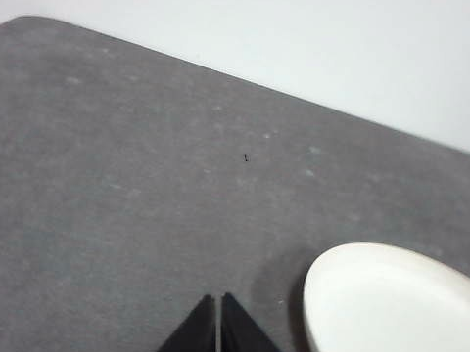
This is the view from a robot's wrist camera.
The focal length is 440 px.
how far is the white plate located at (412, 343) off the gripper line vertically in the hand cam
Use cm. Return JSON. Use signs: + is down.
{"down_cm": 13.6}

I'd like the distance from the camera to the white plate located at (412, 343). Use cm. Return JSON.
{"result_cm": 31.9}

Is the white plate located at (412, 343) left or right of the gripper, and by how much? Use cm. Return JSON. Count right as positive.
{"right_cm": 13.7}

